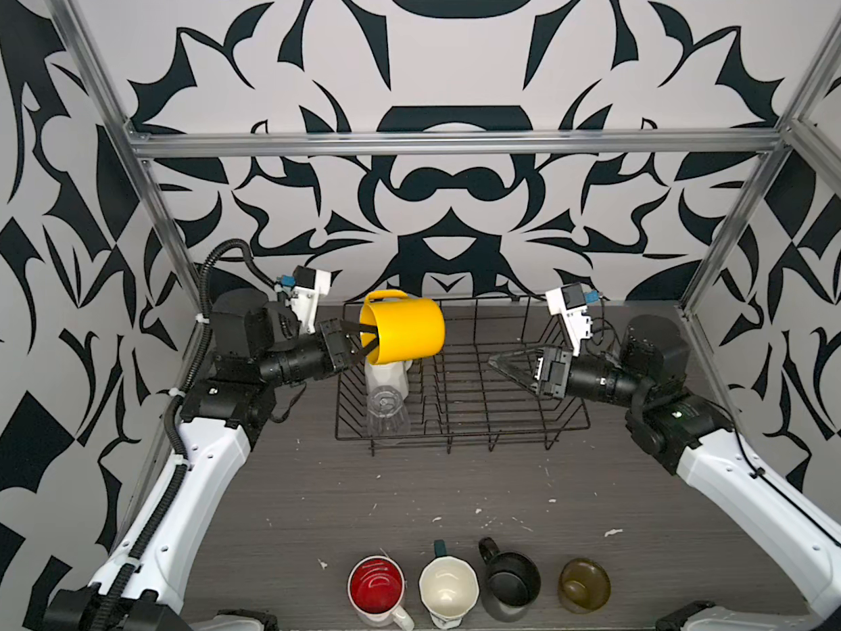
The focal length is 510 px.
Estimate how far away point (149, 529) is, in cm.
43.4
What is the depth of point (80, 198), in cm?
84.6
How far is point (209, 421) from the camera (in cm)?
52.4
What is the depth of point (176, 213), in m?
1.090
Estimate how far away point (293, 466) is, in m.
0.979
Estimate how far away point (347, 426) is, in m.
0.935
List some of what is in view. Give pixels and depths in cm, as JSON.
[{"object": "cream mug green handle", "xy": [449, 588], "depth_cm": 81.0}, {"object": "aluminium frame", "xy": [787, 135], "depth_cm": 91.8}, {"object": "black mug", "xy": [513, 579], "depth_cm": 83.0}, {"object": "red and white mug", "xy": [375, 583], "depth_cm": 81.5}, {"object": "olive green glass cup", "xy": [584, 583], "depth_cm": 82.2}]
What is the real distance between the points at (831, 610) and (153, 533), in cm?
57.2
